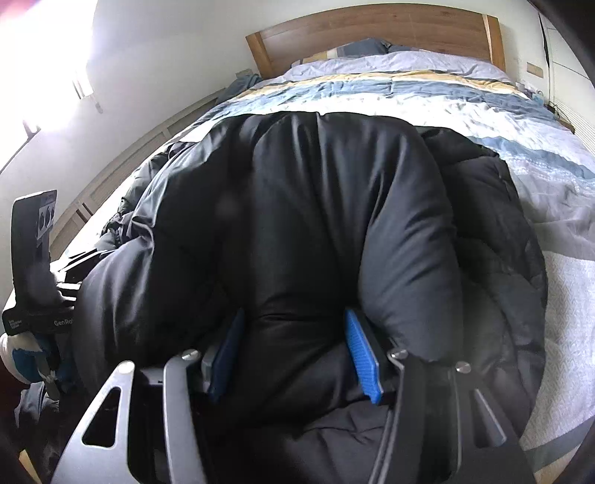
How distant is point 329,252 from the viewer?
4.61 inches

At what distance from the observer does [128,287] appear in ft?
0.29

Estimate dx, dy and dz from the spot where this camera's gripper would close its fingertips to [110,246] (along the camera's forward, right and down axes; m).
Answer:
(0.082, -0.226, -0.042)

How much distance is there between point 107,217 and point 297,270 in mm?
685

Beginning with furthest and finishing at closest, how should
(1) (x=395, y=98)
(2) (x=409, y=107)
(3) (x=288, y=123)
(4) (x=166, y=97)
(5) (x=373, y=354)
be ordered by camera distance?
(4) (x=166, y=97) → (1) (x=395, y=98) → (2) (x=409, y=107) → (3) (x=288, y=123) → (5) (x=373, y=354)

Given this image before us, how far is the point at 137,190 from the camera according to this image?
10.33 inches

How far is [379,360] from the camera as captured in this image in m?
0.07

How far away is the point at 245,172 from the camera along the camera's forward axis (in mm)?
131

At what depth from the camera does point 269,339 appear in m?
0.11

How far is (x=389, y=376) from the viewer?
62mm

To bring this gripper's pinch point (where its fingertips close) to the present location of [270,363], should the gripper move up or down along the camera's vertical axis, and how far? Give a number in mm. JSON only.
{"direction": "down", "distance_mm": 19}

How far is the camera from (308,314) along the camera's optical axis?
11.2 centimetres

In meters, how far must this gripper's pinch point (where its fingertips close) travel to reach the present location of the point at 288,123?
0.12

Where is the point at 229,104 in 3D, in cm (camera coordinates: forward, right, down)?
(104.2, -36.4, -81.1)

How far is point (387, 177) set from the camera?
10.9 centimetres

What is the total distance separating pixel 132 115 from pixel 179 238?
1646mm

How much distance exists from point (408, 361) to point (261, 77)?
6.083 ft

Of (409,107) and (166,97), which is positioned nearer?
(409,107)

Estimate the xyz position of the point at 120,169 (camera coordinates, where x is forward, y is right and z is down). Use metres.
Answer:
(1.085, -1.131, -0.529)

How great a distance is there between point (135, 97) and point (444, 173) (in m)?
1.77

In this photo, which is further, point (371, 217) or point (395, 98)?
point (395, 98)

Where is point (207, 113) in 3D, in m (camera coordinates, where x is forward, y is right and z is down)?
(0.982, -0.462, -0.723)

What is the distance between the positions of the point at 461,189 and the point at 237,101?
127.5cm

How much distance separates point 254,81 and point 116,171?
1.15 meters

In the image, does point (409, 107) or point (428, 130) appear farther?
point (409, 107)

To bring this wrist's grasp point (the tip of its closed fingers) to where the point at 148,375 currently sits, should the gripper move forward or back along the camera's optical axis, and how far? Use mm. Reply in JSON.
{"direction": "back", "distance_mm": 68}

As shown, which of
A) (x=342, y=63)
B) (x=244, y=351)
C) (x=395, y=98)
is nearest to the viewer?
(x=244, y=351)
